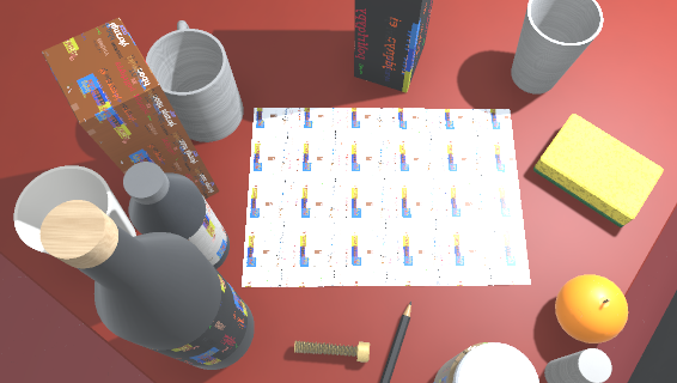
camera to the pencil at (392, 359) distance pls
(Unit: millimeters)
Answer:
Approximately 526 millimetres.
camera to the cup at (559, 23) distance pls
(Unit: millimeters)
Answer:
Approximately 618 millimetres.
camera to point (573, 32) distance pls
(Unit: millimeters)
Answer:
Approximately 611 millimetres.
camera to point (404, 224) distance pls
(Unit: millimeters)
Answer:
Approximately 589 millimetres.
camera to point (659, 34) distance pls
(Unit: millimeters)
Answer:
Approximately 682 millimetres.
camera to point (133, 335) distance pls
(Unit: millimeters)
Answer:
Approximately 359 millimetres.
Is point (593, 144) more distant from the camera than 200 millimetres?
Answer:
Yes.
